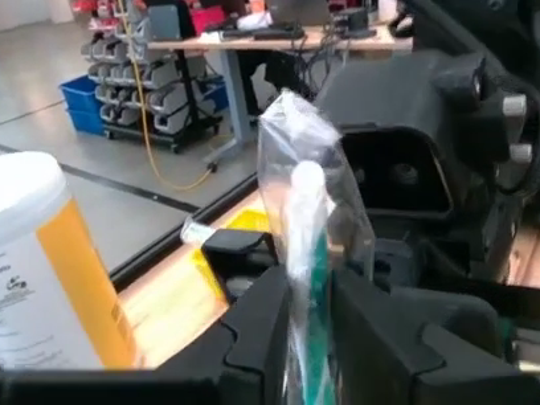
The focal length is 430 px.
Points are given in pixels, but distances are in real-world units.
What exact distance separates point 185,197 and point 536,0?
251.7 centimetres

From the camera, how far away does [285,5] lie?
2.328m

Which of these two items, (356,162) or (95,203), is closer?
(356,162)

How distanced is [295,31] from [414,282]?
7.376 ft

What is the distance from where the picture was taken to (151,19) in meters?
2.656

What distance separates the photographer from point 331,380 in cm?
10.8

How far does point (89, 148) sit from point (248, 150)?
141.9 cm

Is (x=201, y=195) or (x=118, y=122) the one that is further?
(x=118, y=122)

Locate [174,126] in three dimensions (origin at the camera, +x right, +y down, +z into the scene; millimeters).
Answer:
(-712, -563, 3205)

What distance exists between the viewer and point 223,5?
281.6 centimetres

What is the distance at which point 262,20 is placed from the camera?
2483 millimetres

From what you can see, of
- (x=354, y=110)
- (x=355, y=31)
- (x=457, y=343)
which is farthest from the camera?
(x=355, y=31)

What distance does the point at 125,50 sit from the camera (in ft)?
10.367

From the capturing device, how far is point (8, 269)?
0.283 meters

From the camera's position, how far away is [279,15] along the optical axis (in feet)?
7.753

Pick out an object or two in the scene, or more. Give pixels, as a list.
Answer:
- clear wrapper [306, 225]

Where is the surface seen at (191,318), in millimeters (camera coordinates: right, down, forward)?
(-84, 124, 456)
